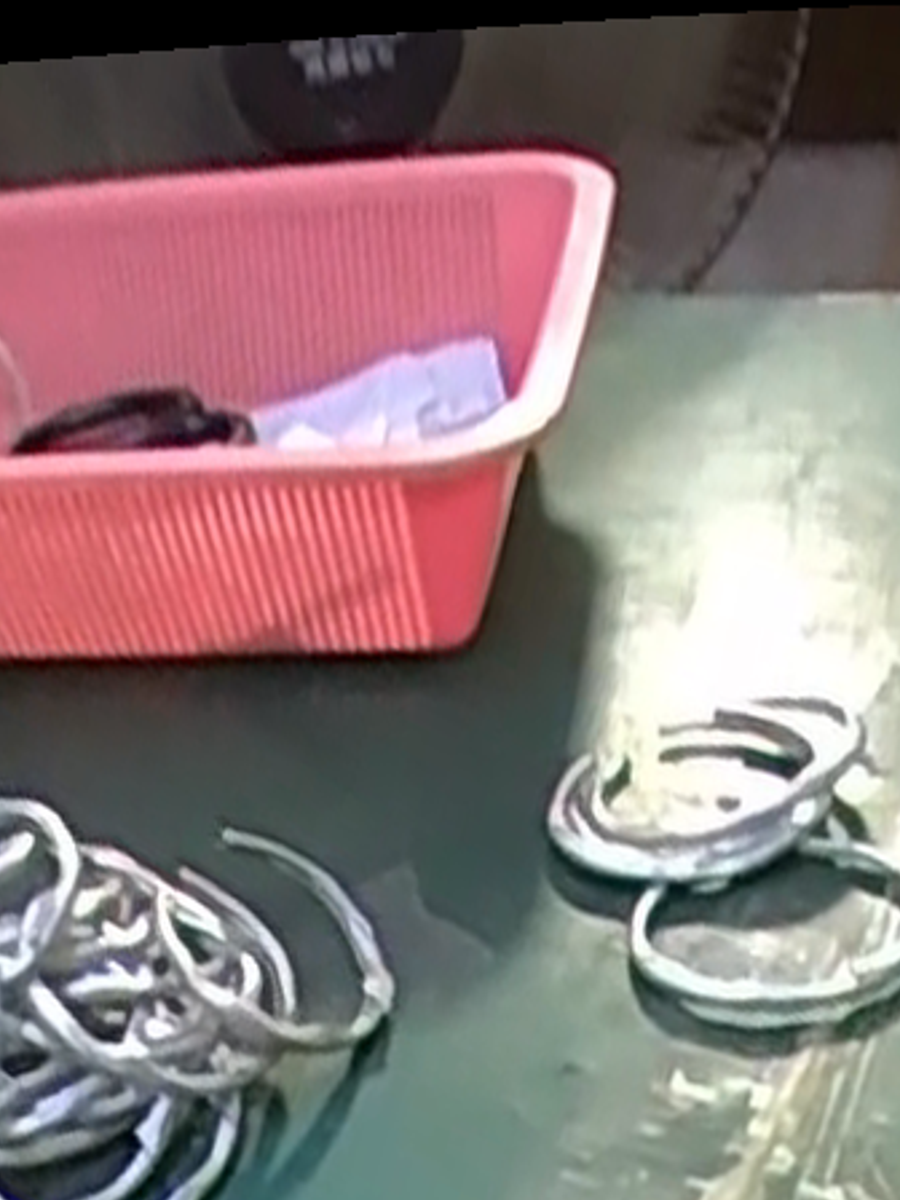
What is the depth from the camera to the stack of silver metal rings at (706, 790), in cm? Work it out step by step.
Edges: (554, 848), (865, 736)
True span across the view ≈ 8.0 cm
Apparent span = √((865 − 554)² + (848 − 736)²) = 331 px
Focal length ≈ 2100 px
Distance = focal length × true span ÷ apparent span = 2100 × 8.0 ÷ 331 = 50.8 cm
